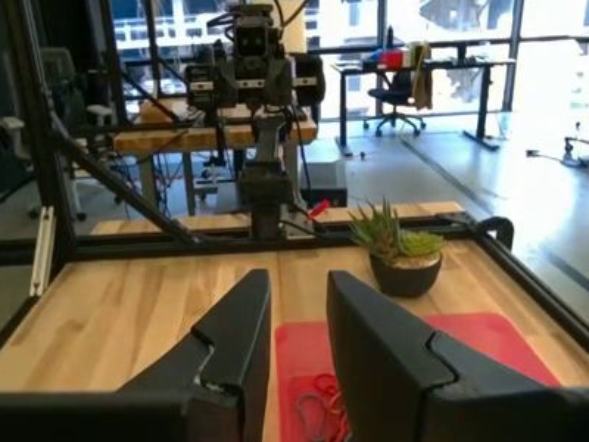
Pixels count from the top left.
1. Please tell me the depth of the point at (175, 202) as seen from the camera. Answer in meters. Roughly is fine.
2.6
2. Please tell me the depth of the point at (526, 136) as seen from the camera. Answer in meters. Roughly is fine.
4.6
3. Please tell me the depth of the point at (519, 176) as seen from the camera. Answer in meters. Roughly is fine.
3.6
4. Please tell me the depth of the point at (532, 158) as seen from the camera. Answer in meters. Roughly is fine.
4.1
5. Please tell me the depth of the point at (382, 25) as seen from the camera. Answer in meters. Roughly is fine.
4.5
